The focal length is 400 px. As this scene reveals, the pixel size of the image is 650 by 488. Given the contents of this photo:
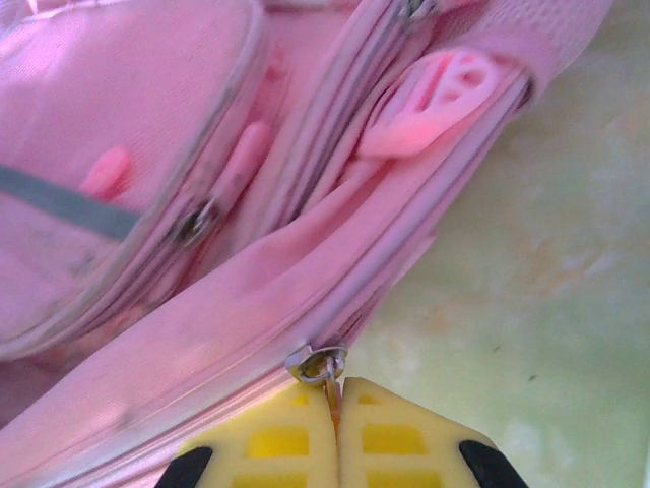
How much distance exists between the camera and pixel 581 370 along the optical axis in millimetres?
153

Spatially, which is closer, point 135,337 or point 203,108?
point 135,337

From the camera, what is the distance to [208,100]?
0.121 m

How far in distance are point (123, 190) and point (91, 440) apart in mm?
73

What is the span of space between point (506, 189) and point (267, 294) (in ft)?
0.452

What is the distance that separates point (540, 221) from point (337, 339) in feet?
0.422

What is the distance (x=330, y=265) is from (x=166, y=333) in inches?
1.58

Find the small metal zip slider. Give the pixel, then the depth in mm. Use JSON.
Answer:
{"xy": [317, 362], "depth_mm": 84}

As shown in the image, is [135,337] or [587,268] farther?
[587,268]

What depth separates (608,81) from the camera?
0.573ft

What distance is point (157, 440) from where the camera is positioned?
0.277 feet

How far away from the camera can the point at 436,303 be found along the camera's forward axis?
0.179m

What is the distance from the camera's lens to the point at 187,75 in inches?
5.10

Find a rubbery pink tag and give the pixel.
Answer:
(437, 102)

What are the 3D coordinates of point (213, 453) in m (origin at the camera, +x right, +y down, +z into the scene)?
(-0.018, 0.033, 0.062)

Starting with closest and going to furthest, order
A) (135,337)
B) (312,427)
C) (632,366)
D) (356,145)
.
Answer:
(312,427) → (135,337) → (356,145) → (632,366)

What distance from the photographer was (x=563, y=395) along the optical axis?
153mm

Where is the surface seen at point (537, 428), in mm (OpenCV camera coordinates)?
(82, 72, 154)

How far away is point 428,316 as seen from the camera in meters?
0.179
